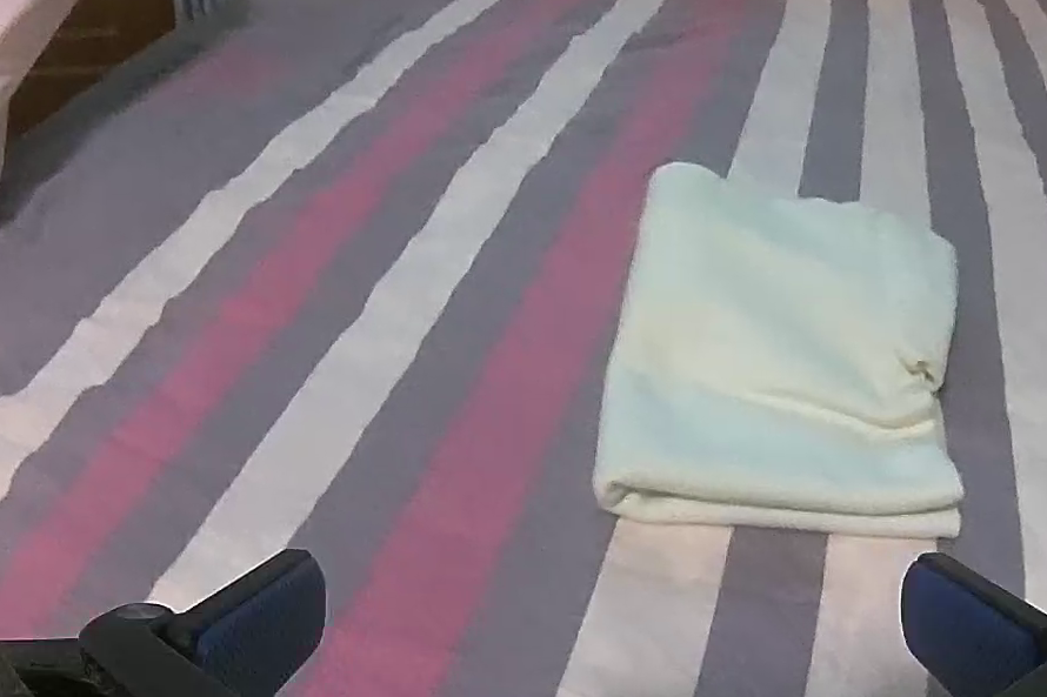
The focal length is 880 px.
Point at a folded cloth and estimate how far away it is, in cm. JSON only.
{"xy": [782, 360], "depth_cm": 47.2}
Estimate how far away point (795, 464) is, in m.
0.43
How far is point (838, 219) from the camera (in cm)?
58.2
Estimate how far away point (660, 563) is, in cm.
39.8
